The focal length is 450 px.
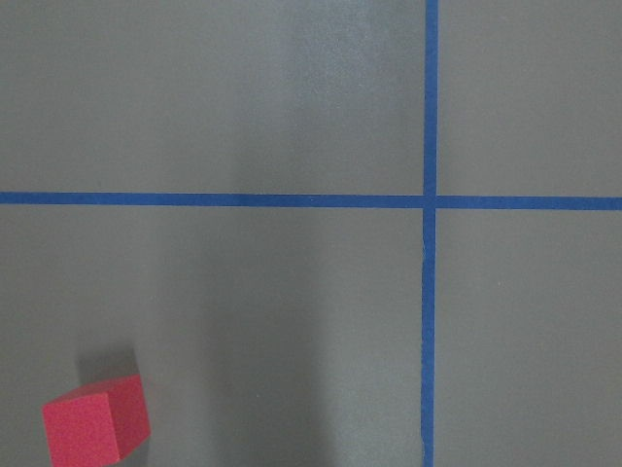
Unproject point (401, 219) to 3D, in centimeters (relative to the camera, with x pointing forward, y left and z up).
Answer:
(35.5, -7.2, 1.0)

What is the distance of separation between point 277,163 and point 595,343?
0.931 ft

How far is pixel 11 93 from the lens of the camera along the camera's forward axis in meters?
0.379

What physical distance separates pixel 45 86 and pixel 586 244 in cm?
45.8

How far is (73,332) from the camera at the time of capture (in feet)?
1.209

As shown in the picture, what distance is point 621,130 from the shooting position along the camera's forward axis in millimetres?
345

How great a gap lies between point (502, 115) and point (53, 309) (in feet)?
1.298

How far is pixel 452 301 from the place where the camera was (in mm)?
351

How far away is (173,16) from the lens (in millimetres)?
371

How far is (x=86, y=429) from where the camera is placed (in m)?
0.313

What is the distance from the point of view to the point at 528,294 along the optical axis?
347mm

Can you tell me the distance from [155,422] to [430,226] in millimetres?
271

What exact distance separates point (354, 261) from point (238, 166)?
12.1 centimetres

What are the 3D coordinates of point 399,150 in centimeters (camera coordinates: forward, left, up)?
(35.6, -7.0, 6.5)

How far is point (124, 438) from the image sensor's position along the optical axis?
0.323 m

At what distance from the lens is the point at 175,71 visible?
14.55 inches

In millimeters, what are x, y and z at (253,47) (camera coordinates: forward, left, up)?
(366, 47, 151)

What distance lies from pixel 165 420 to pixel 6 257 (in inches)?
7.51

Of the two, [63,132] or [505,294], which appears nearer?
[505,294]
